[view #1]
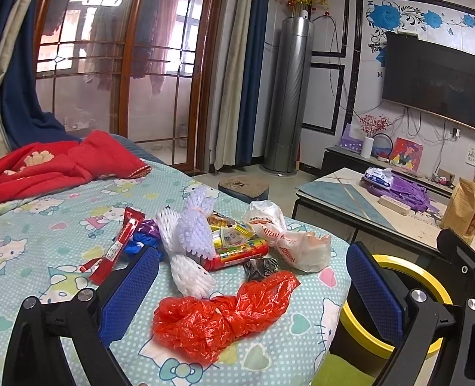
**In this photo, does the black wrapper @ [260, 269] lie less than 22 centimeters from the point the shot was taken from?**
no

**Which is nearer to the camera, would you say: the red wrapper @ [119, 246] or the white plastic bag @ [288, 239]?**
the red wrapper

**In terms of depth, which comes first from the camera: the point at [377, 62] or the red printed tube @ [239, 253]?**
the red printed tube @ [239, 253]

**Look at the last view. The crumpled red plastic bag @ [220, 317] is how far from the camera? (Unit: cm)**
approximately 18.2 centimeters

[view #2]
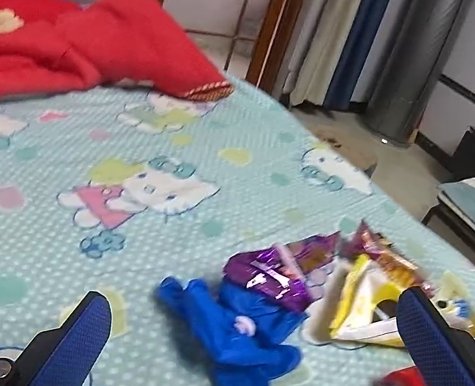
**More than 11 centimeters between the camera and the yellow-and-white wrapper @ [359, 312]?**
yes

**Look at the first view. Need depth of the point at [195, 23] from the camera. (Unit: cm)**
approximately 174.7 centimeters

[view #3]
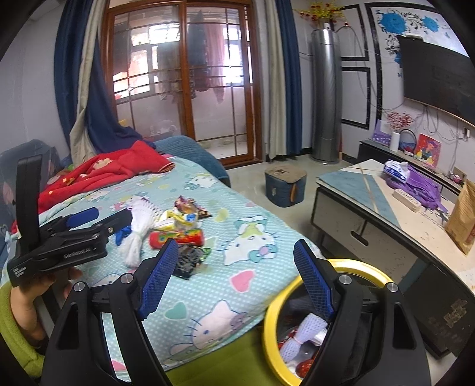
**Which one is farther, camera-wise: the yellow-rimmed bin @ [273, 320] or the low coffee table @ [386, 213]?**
the low coffee table

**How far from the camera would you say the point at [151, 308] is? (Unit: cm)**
approximately 6.7 centimeters

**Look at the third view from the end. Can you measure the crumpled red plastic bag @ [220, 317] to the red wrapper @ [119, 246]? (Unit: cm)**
approximately 15.3 centimeters

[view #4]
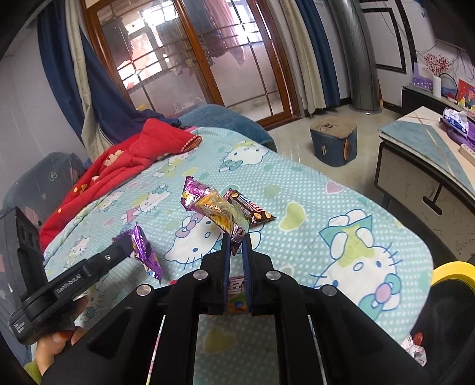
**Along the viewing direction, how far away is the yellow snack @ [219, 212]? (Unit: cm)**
approximately 14.0 centimeters

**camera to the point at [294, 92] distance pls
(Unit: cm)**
approximately 170.8 centimeters

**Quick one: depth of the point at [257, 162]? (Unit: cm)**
approximately 30.6 centimeters

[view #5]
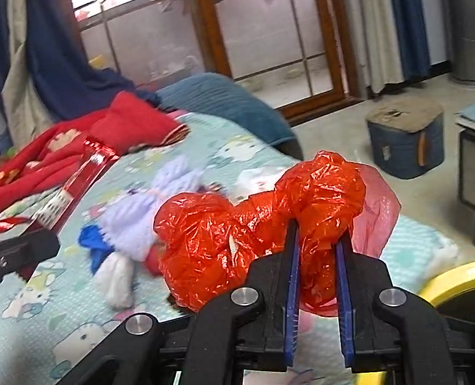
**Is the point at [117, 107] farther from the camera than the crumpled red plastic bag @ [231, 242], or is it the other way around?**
the point at [117, 107]

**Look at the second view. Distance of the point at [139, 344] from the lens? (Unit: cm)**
approximately 16.5 centimeters

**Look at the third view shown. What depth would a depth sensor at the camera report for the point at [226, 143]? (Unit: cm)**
approximately 216.4 centimeters

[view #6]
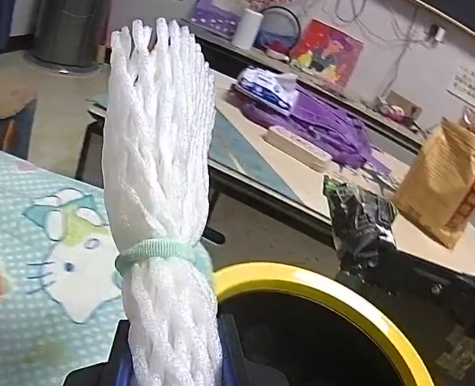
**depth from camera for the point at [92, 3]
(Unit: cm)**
approximately 212.1 centimeters

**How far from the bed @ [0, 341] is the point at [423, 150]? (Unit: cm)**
approximately 94.6 centimeters

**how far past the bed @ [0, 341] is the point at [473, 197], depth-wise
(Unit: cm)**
approximately 68.9 centimeters

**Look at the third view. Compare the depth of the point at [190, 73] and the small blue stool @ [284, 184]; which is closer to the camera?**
the small blue stool @ [284, 184]

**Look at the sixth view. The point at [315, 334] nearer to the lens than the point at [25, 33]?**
yes

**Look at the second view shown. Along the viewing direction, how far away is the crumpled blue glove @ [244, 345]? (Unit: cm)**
approximately 15.6 centimeters

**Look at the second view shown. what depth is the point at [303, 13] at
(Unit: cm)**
approximately 184.1 centimeters

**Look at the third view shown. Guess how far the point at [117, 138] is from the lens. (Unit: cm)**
approximately 129.8 centimeters

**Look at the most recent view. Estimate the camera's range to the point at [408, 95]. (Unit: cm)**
approximately 215.8 centimeters

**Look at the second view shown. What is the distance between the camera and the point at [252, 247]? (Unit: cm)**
approximately 24.9 centimeters

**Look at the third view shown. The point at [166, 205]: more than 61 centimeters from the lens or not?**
no

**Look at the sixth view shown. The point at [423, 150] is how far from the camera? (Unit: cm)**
approximately 94.3 centimeters

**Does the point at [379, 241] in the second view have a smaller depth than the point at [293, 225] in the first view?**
yes

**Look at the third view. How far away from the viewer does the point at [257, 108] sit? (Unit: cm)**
approximately 203.0 centimeters

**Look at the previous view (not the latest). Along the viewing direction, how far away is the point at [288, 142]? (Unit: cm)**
approximately 106.1 centimeters

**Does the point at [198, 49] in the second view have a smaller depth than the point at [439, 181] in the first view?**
yes

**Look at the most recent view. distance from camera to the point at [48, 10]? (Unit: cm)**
approximately 208.6 centimeters

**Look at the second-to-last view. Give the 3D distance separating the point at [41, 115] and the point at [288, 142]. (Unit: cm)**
approximately 106.9 centimeters

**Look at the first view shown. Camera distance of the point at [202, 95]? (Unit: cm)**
approximately 213.1 centimeters

